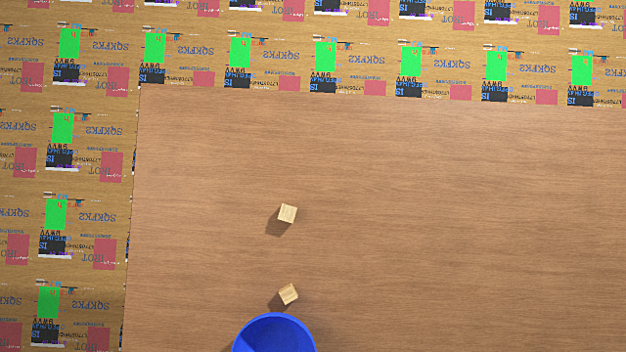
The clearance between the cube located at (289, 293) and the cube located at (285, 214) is 11.7 centimeters.
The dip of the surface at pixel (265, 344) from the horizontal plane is 0 degrees.
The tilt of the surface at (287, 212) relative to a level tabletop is 1 degree.
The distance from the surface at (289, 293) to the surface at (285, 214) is 14.9 centimeters.
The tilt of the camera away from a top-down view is 3 degrees.
